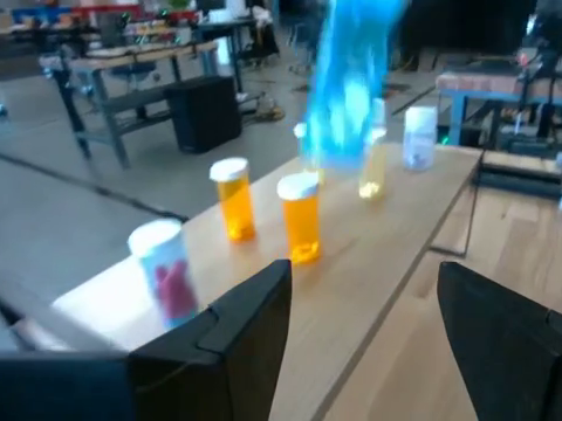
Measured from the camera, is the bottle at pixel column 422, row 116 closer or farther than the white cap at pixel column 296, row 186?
Farther
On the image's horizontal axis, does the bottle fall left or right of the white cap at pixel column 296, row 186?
Right
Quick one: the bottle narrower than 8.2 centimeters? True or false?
True
